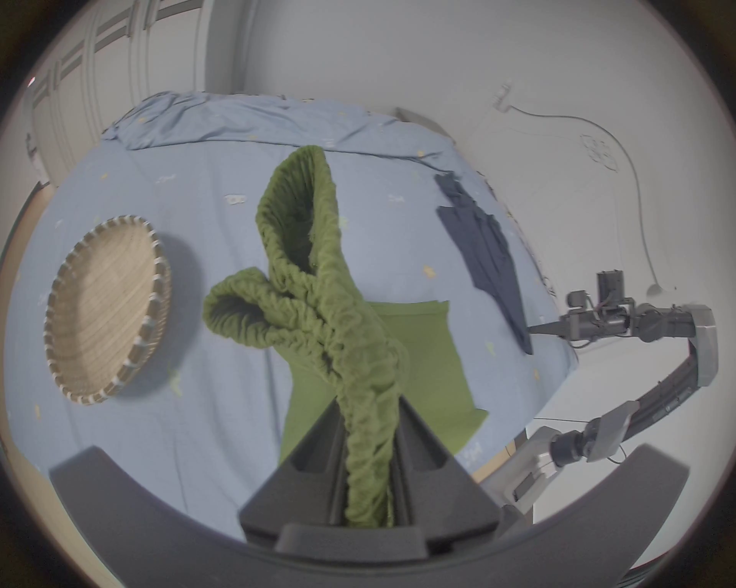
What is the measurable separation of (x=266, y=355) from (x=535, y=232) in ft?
3.65

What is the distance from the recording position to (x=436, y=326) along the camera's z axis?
1.228 ft

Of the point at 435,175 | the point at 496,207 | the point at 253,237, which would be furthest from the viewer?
the point at 496,207

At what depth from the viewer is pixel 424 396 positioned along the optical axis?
11.57 inches

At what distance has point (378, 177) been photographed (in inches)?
21.65

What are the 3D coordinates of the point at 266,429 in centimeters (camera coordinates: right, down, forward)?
(-13.5, 18.1, 21.5)

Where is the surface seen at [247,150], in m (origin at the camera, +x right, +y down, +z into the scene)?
(-0.336, -0.400, 0.421)

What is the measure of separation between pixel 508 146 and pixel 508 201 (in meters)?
0.32

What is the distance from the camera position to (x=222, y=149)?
395 mm

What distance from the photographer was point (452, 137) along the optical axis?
116.5 centimetres

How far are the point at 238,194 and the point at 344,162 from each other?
326mm

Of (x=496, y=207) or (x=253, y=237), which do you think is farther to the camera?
(x=496, y=207)

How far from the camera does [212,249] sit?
0.943 feet

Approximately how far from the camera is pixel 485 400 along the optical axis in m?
0.35

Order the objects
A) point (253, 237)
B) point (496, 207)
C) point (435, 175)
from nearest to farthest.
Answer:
point (253, 237) < point (435, 175) < point (496, 207)

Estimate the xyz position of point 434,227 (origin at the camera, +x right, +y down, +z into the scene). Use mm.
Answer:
(189, -190, 533)

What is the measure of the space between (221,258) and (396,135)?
0.74m

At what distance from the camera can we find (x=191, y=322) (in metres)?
0.23

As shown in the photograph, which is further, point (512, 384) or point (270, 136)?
point (270, 136)

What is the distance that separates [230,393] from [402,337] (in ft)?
0.92

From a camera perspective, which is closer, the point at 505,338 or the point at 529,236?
the point at 505,338

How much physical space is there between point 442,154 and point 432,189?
268 mm

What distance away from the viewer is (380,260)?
407 mm
